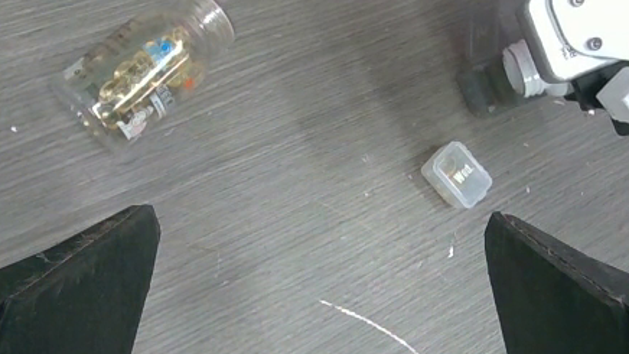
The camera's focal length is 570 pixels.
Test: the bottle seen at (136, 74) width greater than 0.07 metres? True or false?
False.
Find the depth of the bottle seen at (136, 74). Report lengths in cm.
28.6 centimetres.
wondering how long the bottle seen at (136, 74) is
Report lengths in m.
around 0.096 metres
